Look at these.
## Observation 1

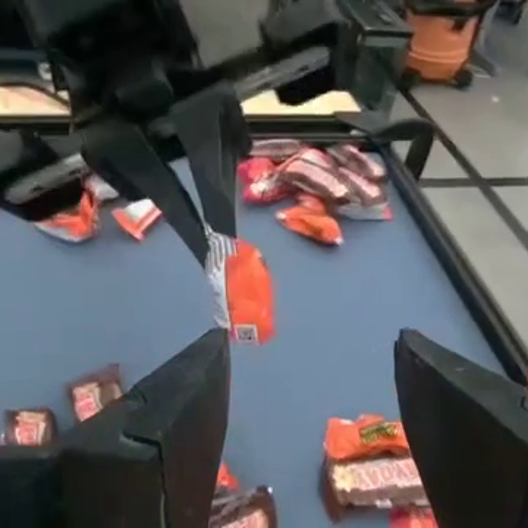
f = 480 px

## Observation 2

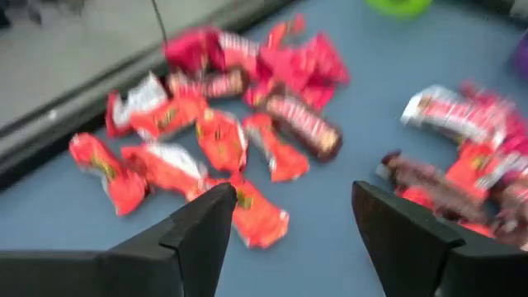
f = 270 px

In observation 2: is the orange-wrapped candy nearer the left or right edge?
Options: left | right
left
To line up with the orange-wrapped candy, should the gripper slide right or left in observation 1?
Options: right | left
right
